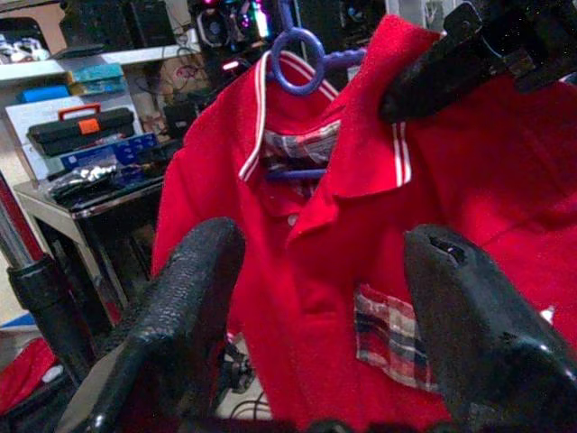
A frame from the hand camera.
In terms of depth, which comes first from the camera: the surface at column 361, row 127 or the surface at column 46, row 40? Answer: surface at column 361, row 127
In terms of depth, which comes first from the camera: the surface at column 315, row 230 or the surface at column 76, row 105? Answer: surface at column 315, row 230
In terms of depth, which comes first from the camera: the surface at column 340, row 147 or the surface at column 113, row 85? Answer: surface at column 340, row 147
